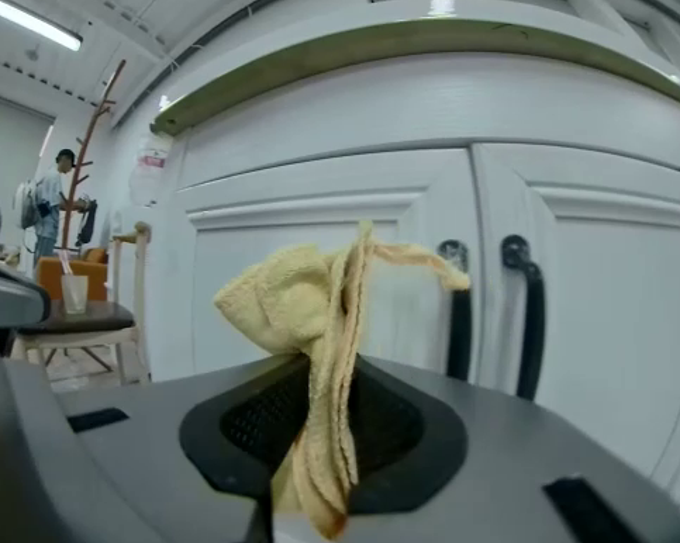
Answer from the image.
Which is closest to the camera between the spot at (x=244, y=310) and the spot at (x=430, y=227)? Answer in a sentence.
The spot at (x=244, y=310) is closest.
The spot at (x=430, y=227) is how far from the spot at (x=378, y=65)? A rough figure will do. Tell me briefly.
approx 0.14 m
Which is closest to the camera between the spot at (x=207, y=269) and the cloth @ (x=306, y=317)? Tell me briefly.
The cloth @ (x=306, y=317).
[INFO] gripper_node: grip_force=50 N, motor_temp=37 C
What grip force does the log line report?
50 N
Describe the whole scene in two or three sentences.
A pale yellow cloth is held up in front of a white cabinet with black handles, above the grey and black body of the gripper. To the left are a chair with a cup on its seat and a wooden coat stand. Someone wearing a dark cap stands in the background of the white-walled room.
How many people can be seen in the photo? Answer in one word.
One
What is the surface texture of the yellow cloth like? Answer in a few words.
Fuzzy, like terry towelling
